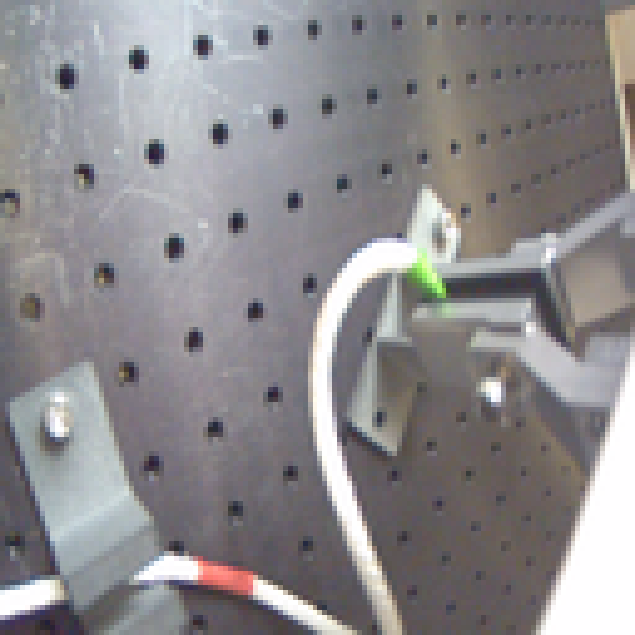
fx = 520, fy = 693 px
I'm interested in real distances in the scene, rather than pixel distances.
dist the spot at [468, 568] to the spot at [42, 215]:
23.7 cm
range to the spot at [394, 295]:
21.8 cm
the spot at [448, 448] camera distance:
24.6 cm
